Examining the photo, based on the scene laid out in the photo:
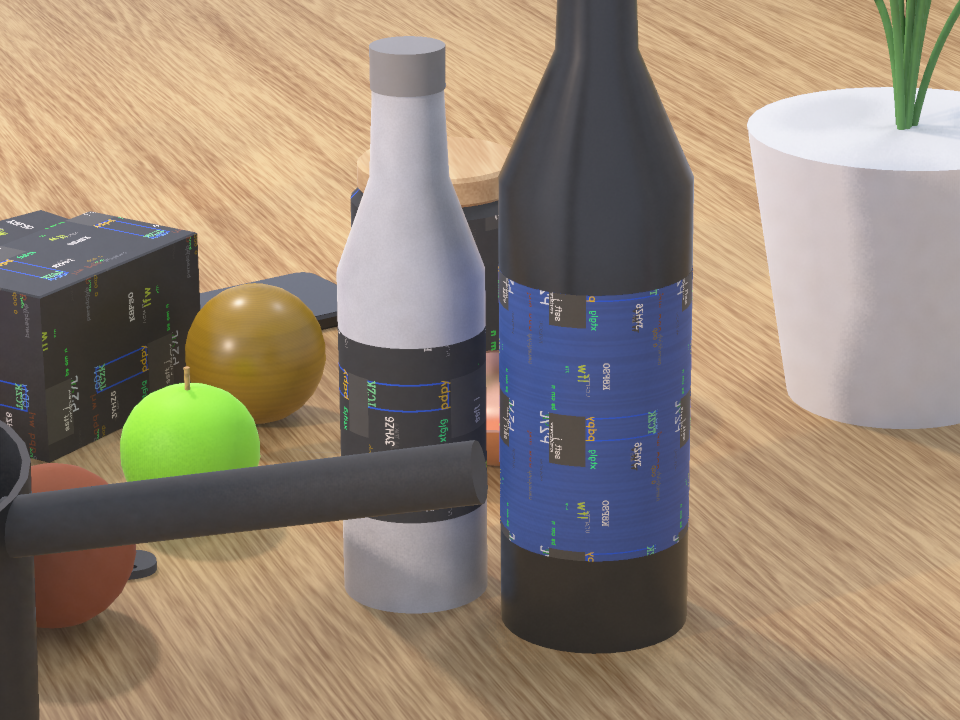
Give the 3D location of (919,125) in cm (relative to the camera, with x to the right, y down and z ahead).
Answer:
(20.8, -11.1, 144.1)

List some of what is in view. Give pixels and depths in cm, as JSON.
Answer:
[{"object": "ball", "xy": [258, 349], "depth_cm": 140.9}, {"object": "bottle", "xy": [412, 337], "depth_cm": 120.3}]

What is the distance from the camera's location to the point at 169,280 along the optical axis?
57.22 inches

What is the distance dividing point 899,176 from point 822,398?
0.128 meters

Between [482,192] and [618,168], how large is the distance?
0.347 m

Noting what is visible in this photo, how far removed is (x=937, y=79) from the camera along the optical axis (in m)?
2.045

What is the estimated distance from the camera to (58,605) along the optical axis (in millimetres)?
1204

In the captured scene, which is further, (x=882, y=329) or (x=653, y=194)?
(x=882, y=329)

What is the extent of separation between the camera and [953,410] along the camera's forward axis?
1435mm

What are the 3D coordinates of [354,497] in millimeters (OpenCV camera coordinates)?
(-42, 47, 1027)

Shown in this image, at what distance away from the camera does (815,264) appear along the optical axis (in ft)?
4.633

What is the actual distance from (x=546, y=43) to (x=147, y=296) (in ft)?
2.497

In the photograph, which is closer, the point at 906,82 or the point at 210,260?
the point at 906,82

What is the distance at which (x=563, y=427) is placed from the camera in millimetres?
1176

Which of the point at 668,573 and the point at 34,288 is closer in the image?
the point at 668,573

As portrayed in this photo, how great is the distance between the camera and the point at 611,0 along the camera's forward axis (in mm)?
1140

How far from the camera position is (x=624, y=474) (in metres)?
1.181

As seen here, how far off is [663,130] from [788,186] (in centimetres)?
25.7
